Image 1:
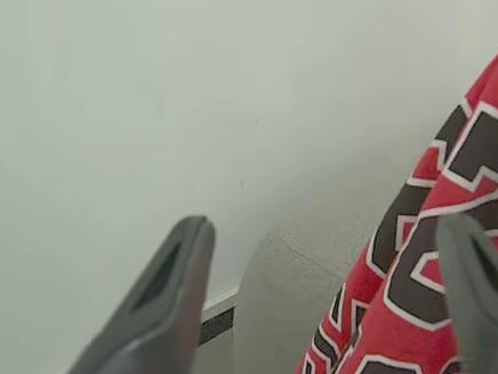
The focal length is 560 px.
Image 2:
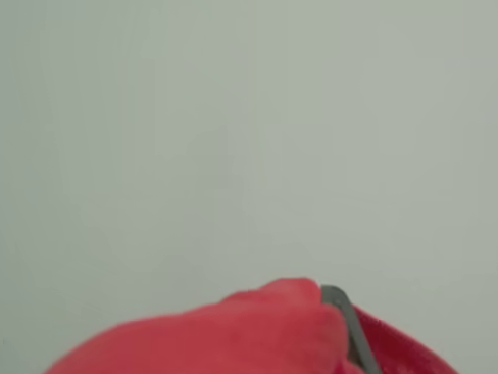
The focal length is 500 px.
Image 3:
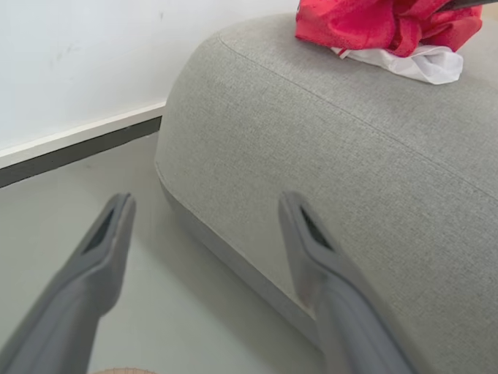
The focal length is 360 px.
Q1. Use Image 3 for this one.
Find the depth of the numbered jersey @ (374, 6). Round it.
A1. Looks like 0.35 m.

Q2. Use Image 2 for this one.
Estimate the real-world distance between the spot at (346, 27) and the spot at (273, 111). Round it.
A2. Around 0.13 m, point to point.

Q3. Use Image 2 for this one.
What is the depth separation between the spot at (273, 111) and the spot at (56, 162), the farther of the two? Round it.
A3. Close to 0.15 m.

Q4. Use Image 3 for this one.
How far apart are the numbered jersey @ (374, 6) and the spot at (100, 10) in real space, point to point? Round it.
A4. 0.39 m

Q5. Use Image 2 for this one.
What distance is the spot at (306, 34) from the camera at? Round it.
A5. Approximately 0.62 m.

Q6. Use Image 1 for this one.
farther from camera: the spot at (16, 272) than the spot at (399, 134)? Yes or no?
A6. no

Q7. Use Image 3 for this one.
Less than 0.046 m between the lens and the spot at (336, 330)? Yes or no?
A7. no

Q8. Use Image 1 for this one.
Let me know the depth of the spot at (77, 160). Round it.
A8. It's about 0.67 m away.

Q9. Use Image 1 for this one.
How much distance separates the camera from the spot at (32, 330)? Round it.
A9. Roughly 0.71 m.

